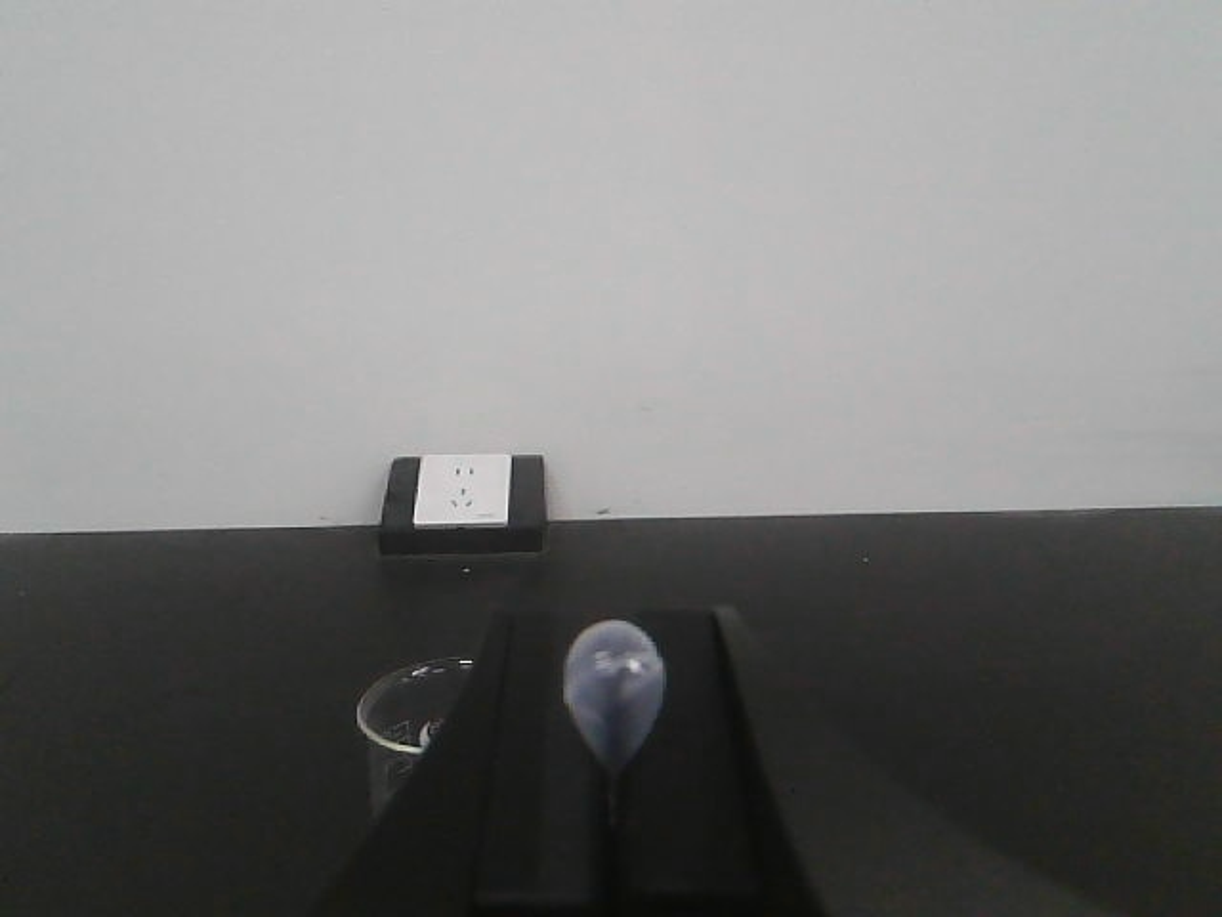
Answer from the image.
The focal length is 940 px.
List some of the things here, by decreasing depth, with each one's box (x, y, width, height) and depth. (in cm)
1. black power socket box: [378, 455, 168, 101], 85.6 cm
2. clear glass cup: [357, 657, 117, 159], 41.5 cm

